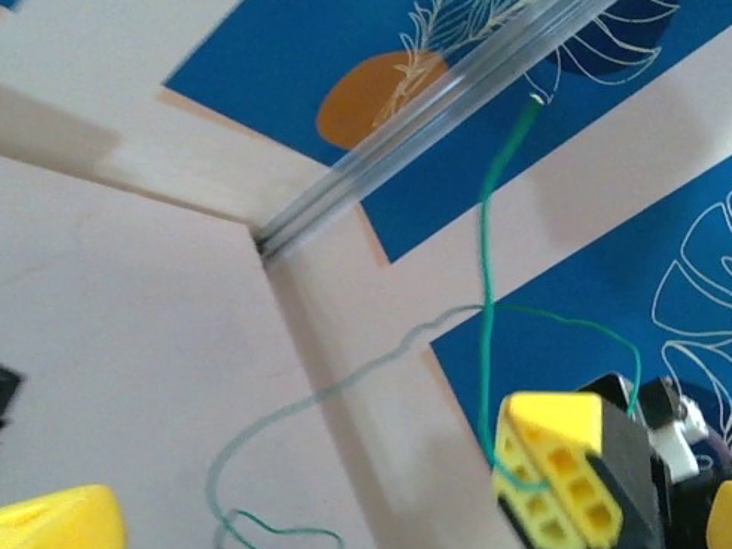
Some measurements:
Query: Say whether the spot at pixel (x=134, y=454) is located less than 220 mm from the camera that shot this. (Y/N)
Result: N
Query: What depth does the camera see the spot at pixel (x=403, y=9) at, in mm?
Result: 571
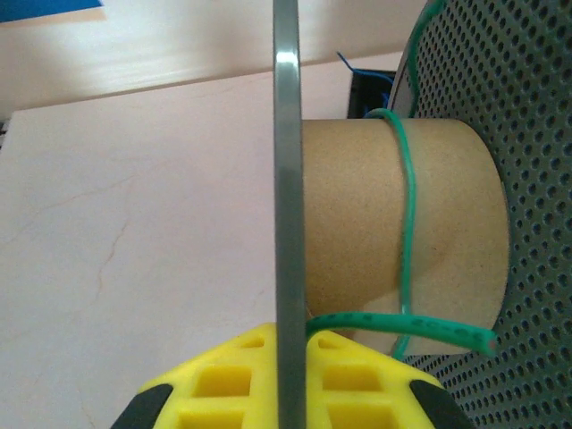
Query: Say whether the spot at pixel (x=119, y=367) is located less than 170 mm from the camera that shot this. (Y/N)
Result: N
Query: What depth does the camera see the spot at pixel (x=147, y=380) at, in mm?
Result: 352
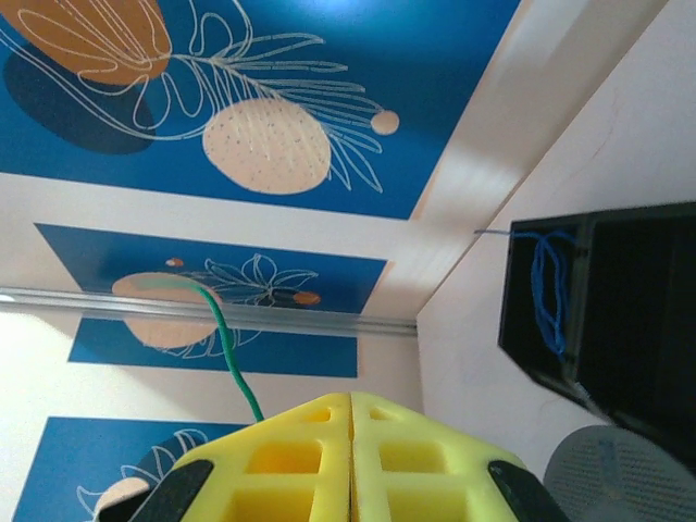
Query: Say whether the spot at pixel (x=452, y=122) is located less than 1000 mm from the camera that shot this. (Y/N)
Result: Y
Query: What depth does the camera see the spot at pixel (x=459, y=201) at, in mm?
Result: 655
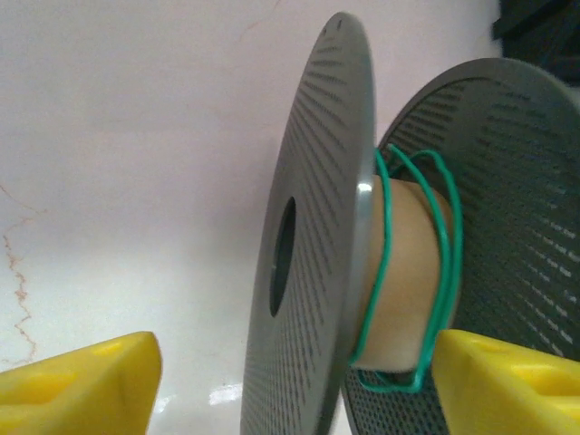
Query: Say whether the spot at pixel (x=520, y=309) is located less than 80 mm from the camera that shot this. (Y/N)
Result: N
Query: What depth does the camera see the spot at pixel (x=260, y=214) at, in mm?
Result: 261
